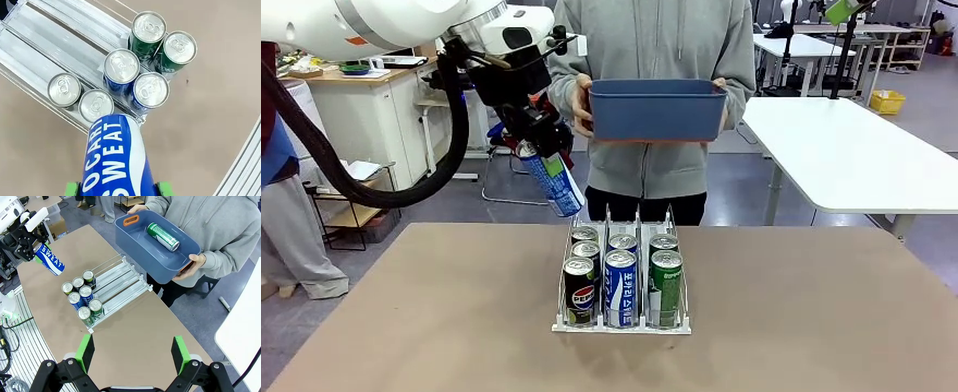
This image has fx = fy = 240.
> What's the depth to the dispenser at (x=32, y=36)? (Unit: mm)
472
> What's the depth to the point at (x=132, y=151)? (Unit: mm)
154
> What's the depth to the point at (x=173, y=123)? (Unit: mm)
480
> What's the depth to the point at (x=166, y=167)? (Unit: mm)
470
